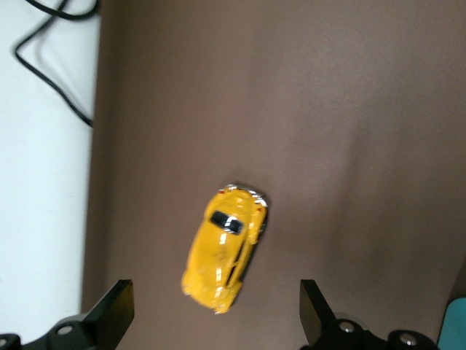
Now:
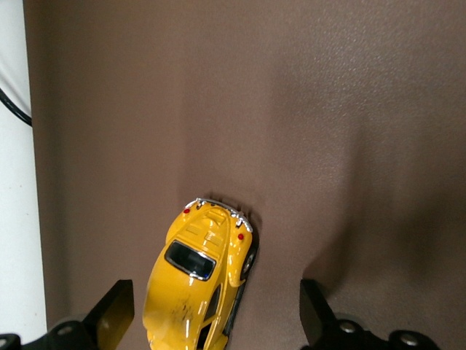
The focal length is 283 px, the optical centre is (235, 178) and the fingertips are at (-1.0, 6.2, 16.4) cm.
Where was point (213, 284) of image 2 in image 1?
[241, 238]
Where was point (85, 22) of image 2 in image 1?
[148, 55]
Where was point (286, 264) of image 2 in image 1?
[287, 230]
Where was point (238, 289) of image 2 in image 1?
[252, 247]
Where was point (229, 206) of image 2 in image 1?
[250, 190]
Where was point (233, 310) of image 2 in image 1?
[246, 263]
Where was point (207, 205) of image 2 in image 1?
[235, 189]
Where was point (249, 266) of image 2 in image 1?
[262, 231]
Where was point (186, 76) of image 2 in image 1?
[224, 97]
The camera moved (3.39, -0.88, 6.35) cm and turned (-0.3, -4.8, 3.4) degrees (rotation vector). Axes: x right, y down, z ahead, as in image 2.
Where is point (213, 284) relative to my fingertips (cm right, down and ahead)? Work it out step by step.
Same point in image 1: (241, 238)
Lens distortion: small
With the camera's turn undone = (241, 238) rotated by (0.3, 4.8, -3.4) degrees = (268, 236)
Shift in x = 268 - 213 = 55 px
Pixels from centre = 268 - 235 = 33 px
Depth = (focal length · move right - pixels from centre · move ahead) / shift = (283 · 3.39 - 33 · 6.35) / 55 = (959.37 - 209.55) / 55 = 749.82 / 55 = 13.6 cm
Right of the camera = (x - centre x) · depth / focal length = (213 - 235) · 13.6 / 283 = -1.1 cm
Down from the camera = (y - centre y) · depth / focal length = (284 - 178) · 13.6 / 283 = 5.1 cm
From the fingertips = (right, down, depth) - fingertips = (-1.1, 5.1, 13.6) - (-1.0, 6.2, 16.4) = (-0.1, -1.1, -2.8) cm
Between the fingers? maybe
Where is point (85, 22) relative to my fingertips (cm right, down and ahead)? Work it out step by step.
Same point in image 1: (148, 55)
Lens distortion: small
With the camera's turn undone = (148, 55) rotated by (0.3, 4.8, -3.4) degrees = (166, 61)
Shift in x = 166 - 85 = 81 px
Pixels from centre = 166 - 235 = -69 px
Depth = (focal length · move right - pixels from centre · move ahead) / shift = (283 · 3.39 - (-69) · 6.35) / 81 = (959.37 - (-438.15)) / 81 = 1397.52 / 81 = 17.3 cm
Right of the camera = (x - centre x) · depth / focal length = (85 - 235) · 17.3 / 283 = -9.2 cm
Down from the camera = (y - centre y) · depth / focal length = (22 - 178) · 17.3 / 283 = -9.5 cm
From the fingertips = (right, down, depth) - fingertips = (-9.2, -9.5, 17.3) - (-1.0, 6.2, 16.4) = (-8.2, -15.7, 0.9) cm
Between the fingers? no
